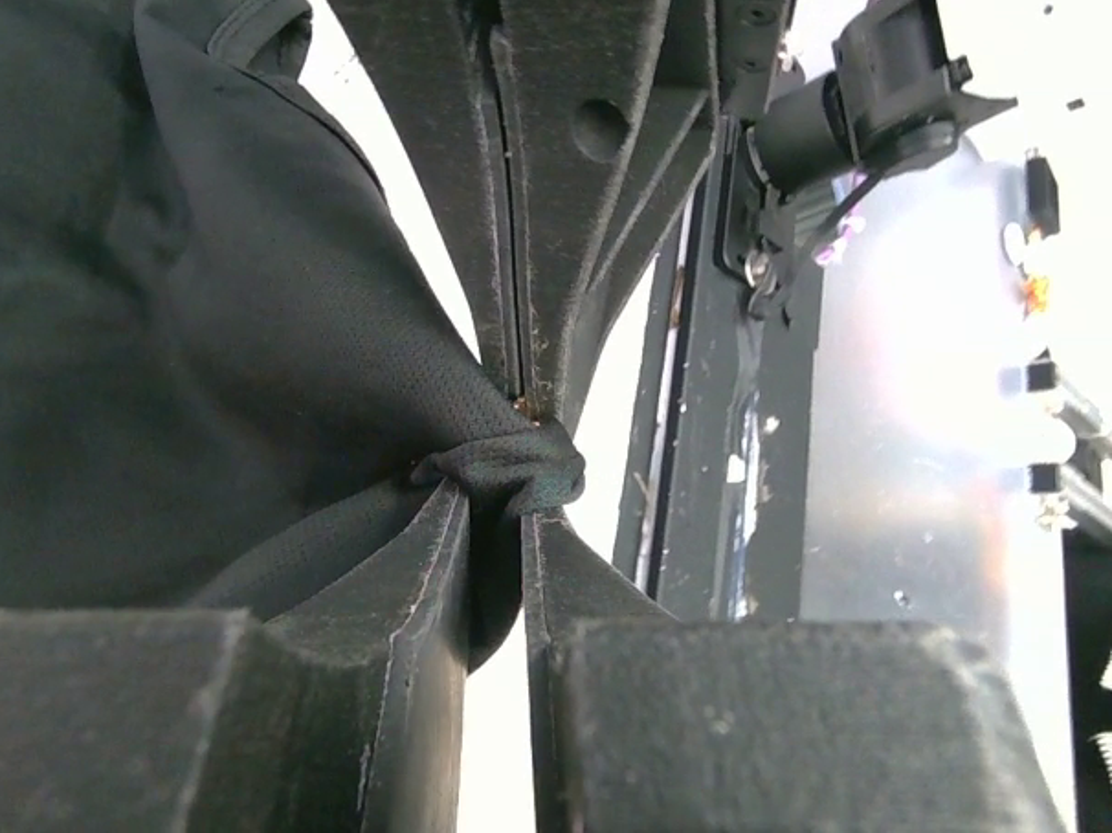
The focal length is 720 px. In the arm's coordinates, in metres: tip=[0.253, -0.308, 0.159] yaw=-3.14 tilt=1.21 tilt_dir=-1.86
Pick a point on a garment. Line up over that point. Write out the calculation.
Garment: at (204, 366)
Spot straight below the gripper: (498, 492)
Offset right in the image ~ -0.037 m
Offset up in the image ~ 0.046 m
Image right, in the arm's axes = (cos(yaw), sin(yaw)) = (cos(-3.14), sin(-3.14)) = (-1.000, -0.002)
Image up, in the arm's axes = (-sin(yaw), cos(yaw)) = (0.002, -1.000)
Move = offset right * image right + offset up * image up = -0.037 * (-1.000, -0.002) + 0.046 * (0.002, -1.000) = (0.037, -0.046) m
Goal = tip + move = (0.253, -0.308) + (0.037, -0.046) = (0.290, -0.354) m
Distance to move = sqrt(0.037**2 + (-0.046)**2) = 0.059 m
Lined up before moving (within 0.02 m)? 0.059 >= 0.02, so no
